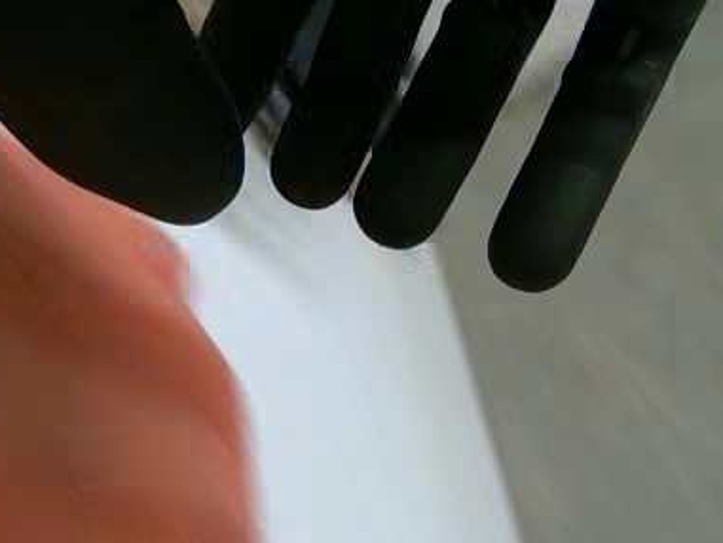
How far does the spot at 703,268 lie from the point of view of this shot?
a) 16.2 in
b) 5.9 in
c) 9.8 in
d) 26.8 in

d) 26.8 in

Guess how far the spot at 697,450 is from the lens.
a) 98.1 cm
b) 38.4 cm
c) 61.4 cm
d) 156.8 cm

c) 61.4 cm

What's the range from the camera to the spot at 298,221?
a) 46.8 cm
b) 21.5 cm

a) 46.8 cm

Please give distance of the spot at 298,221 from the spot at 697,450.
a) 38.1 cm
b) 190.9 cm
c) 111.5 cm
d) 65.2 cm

a) 38.1 cm

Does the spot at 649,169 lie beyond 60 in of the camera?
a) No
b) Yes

a) No

